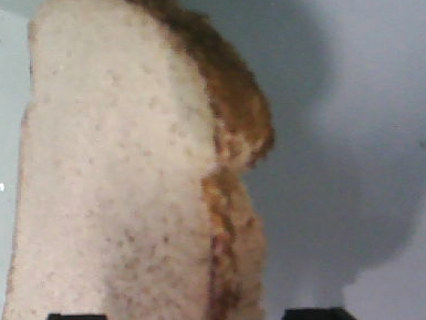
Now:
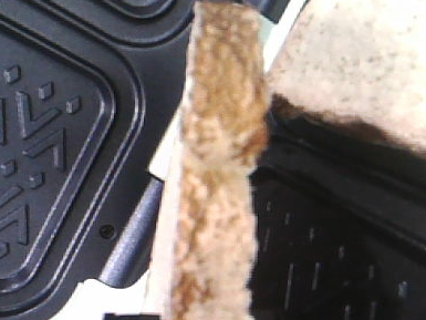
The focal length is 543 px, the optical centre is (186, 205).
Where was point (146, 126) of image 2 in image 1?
out of view
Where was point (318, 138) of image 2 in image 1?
out of view
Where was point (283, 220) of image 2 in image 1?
out of view
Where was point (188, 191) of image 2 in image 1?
moved
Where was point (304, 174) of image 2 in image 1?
out of view
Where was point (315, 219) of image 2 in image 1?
out of view
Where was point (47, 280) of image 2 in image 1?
out of view
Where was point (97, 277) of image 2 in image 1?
out of view
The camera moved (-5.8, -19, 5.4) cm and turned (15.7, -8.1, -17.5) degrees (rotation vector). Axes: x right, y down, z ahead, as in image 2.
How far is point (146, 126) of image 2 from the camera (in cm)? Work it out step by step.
Match in image 1: out of view, so can't triangulate
Depth ≈ 22.4 cm
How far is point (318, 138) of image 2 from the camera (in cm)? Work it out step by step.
Match in image 1: out of view, so can't triangulate
Depth ≈ 18.3 cm
